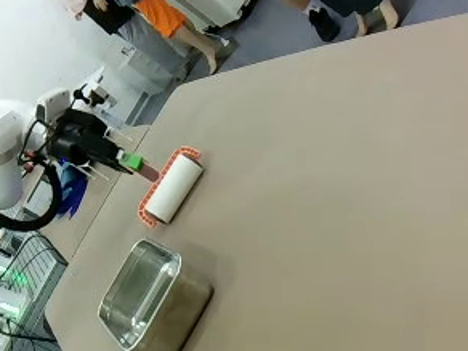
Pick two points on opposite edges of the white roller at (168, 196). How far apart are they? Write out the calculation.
Real size ≈ 10.5 cm
Opposite edges: (155, 217), (192, 159)
Apparent size = √((192 - 155)² + (217 - 159)²) = 69 px
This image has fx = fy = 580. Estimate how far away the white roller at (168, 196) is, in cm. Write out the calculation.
Depth = focal length · real size / apparent size = 580 · 10.5 / 69 = 88.3 cm
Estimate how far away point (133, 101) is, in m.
4.612
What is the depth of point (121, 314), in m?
0.789
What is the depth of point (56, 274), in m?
2.158
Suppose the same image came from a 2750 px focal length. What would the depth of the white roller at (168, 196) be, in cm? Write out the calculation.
Depth = focal length · real size / apparent size = 2750 · 10.5 / 69 = 418.5 cm
